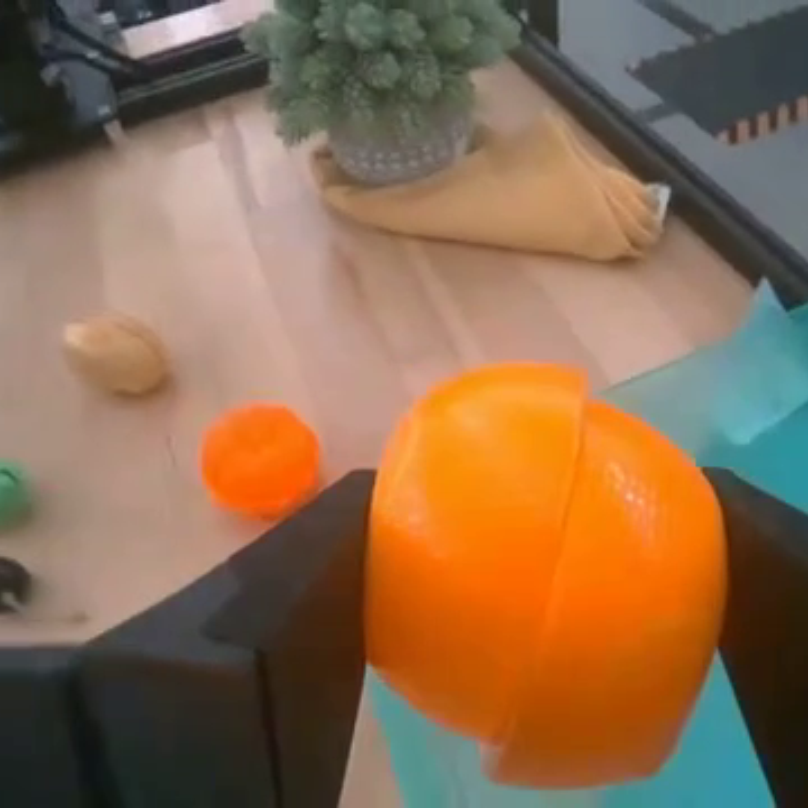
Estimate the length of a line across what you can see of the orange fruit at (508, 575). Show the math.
True size ≈ 4.4 cm
Endpoints: (364, 575), (726, 575)
Size in the image = 726 − 364 = 362 px
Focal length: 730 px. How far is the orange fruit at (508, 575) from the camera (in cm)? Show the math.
Depth = focal length × true size ÷ size in the image = 730 × 4.4 ÷ 362 = 8.9 cm
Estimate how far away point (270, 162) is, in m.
0.524
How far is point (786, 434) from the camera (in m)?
0.333
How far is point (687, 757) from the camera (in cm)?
25.4
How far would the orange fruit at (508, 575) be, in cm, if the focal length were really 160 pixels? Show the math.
Depth = focal length × true size ÷ size in the image = 160 × 4.4 ÷ 362 = 1.9 cm
